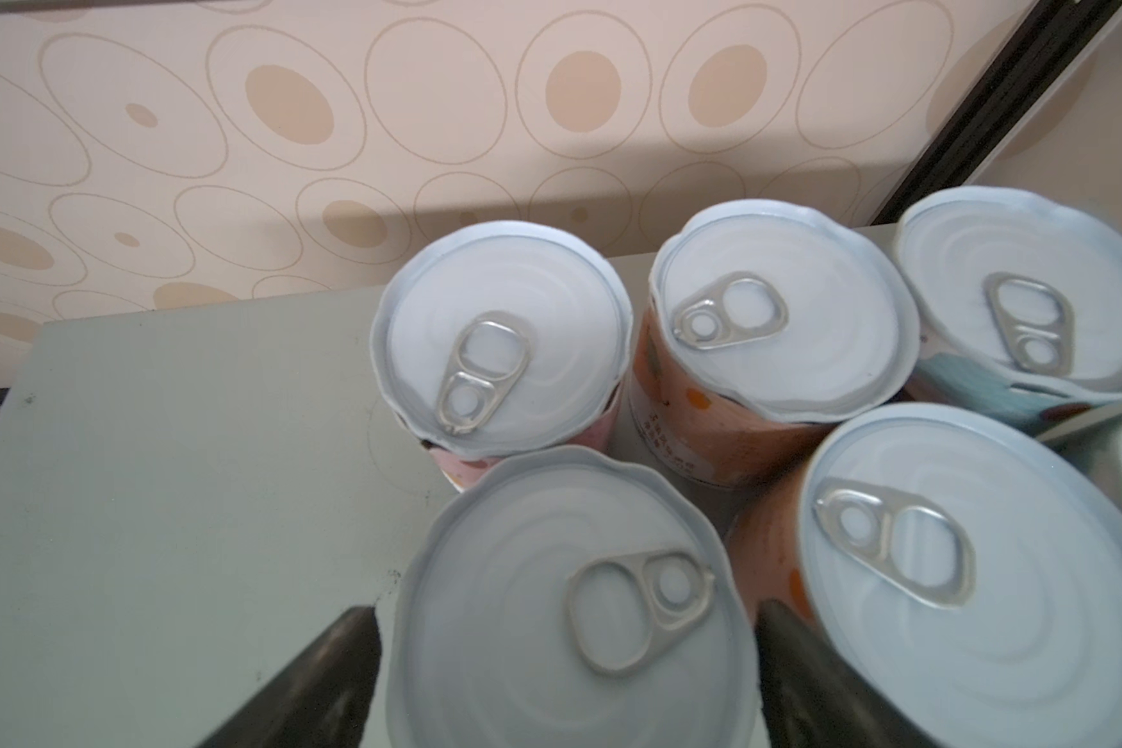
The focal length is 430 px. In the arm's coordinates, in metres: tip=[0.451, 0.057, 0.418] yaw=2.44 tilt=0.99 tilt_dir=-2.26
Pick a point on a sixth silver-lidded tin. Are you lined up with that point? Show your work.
Sixth silver-lidded tin: pixel (499, 338)
Spot straight below the gripper: (560, 625)
Offset right in the picture ≈ -0.016 m
Offset up in the picture ≈ 0.067 m
Picture right, in the arm's axes = (cos(yaw), sin(yaw)) = (cos(2.44), sin(2.44)) = (-0.764, 0.645)
Picture up, in the arm's axes = (-sin(yaw), cos(yaw)) = (-0.645, -0.764)
Move = offset right × picture right + offset up × picture up = -0.016 × (-0.764, 0.645) + 0.067 × (-0.645, -0.764) = (-0.031, -0.062) m
New position = tip + move = (0.451, 0.057) + (-0.031, -0.062) = (0.420, -0.005) m
Length of the move = √((-0.031)² + (-0.062)²) = 0.069 m
Lined up (within 0.02 m)? 0.069 ≥ 0.02, so no
